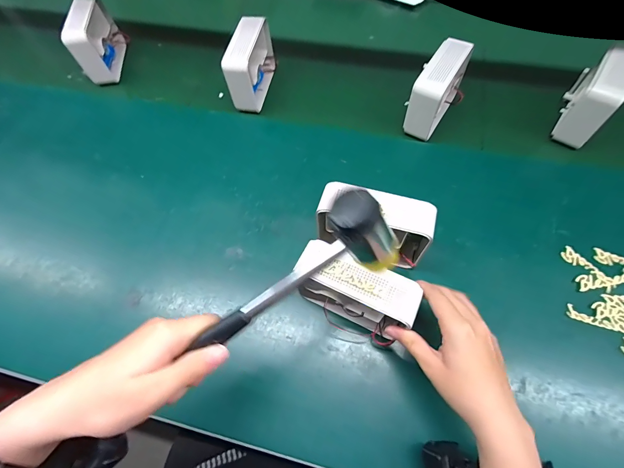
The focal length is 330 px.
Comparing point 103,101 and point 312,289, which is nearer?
point 312,289

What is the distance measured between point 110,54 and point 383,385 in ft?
2.462

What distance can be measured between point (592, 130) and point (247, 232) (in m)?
0.498

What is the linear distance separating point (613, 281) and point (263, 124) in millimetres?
527

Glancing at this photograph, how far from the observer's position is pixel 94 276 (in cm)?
43.6

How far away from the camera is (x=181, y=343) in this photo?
23.8cm

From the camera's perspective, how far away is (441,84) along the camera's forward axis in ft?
1.449

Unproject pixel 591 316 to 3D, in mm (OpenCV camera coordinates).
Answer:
(322, 96, 376)

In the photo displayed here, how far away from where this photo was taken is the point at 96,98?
600mm

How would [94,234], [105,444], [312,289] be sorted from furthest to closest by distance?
[94,234], [312,289], [105,444]

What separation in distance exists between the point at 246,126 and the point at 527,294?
472mm

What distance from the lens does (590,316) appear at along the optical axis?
0.377m

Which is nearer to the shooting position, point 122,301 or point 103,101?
point 122,301

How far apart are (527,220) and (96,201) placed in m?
0.610

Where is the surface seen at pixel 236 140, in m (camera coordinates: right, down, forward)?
(-0.123, -0.152, 0.535)

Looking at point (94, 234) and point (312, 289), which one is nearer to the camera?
point (312, 289)

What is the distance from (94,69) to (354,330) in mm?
629

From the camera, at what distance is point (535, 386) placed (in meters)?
0.351

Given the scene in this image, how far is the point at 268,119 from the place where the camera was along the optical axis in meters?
0.560

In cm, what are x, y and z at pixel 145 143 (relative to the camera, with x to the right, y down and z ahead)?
(-27.6, -15.0, 54.0)

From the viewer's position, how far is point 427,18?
27.26 inches

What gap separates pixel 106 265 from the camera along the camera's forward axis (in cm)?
44.2

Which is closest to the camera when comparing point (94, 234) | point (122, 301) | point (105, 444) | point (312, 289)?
point (105, 444)
